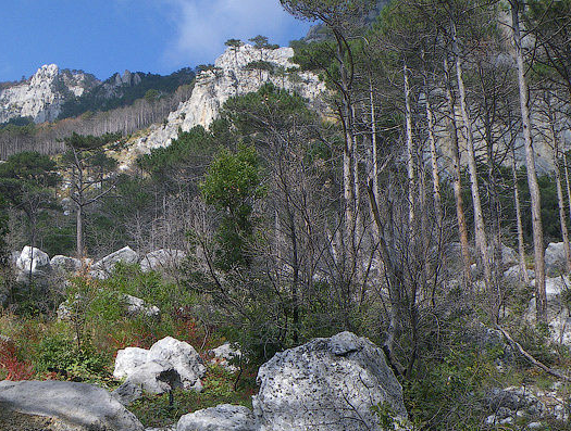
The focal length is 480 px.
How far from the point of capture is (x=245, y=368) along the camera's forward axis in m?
8.45

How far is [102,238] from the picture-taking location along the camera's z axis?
30.5 m

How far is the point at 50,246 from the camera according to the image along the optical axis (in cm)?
3140

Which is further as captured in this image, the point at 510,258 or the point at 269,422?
the point at 510,258

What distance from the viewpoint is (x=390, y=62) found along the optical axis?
18.5 m

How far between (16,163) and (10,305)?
29.8m

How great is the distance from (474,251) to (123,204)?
25660mm

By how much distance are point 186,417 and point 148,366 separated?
2.14 meters

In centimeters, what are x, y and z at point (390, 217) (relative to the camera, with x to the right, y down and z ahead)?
(119, 5, 579)

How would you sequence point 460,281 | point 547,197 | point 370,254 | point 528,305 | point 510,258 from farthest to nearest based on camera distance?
point 547,197
point 510,258
point 528,305
point 460,281
point 370,254

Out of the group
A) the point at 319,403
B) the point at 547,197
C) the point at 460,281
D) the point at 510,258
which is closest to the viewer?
the point at 319,403

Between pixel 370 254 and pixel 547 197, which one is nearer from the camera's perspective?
pixel 370 254

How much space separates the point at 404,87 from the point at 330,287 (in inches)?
506

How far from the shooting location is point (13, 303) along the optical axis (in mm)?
10950

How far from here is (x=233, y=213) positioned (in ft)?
31.2

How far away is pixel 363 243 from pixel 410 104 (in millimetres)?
12968

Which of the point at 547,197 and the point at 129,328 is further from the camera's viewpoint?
the point at 547,197

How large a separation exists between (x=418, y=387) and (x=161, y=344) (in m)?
4.91

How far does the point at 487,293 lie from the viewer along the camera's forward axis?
945cm

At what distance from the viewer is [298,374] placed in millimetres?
5262

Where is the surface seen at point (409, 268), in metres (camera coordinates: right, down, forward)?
(1.44, 0.66, 5.89)

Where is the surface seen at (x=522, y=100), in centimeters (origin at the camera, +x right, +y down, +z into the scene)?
(582, -277, 1325)

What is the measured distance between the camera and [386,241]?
6025 mm
